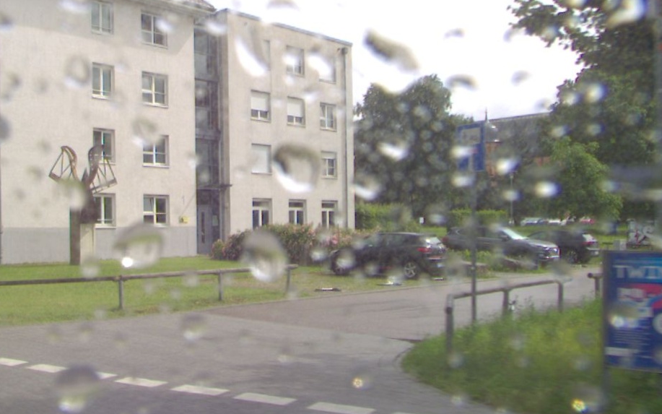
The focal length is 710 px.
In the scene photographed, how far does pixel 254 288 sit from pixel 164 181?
15554 millimetres

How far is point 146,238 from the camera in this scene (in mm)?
31247

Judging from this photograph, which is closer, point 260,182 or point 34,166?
point 34,166

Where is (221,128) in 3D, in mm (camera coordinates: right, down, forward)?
(-5649, -3883, 36040)

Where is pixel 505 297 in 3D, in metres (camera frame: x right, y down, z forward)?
(2.42, 1.25, 10.76)

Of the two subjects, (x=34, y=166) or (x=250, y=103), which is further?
(x=250, y=103)

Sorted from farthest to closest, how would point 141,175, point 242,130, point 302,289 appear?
point 242,130
point 141,175
point 302,289

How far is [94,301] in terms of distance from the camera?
14.2m

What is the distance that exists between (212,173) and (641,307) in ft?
103

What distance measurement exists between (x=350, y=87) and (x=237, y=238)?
16.9 m

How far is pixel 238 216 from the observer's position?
36.0 metres

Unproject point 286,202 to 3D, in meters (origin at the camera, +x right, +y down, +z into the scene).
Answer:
(-2.48, -0.22, 39.04)

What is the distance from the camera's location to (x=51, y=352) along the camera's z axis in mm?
8433

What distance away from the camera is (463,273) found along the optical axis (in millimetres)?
24033

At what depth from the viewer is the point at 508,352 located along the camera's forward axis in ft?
26.7

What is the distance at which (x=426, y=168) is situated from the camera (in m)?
75.2

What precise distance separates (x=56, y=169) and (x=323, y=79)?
18.8 meters

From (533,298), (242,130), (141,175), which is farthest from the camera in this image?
(242,130)

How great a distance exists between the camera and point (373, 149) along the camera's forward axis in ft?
250

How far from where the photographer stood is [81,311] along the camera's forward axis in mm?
12492

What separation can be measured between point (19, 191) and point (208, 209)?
1088 cm

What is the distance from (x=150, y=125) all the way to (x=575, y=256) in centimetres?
1955
